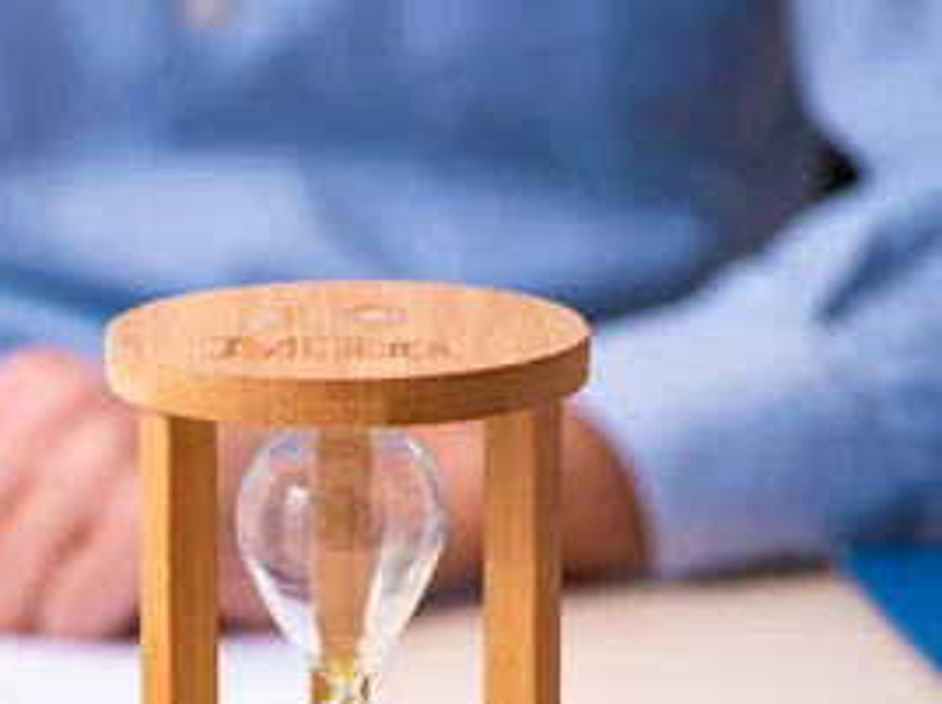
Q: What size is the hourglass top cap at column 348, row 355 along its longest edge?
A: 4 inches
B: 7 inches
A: A
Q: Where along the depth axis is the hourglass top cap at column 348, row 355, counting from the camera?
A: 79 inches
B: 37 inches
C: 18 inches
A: B
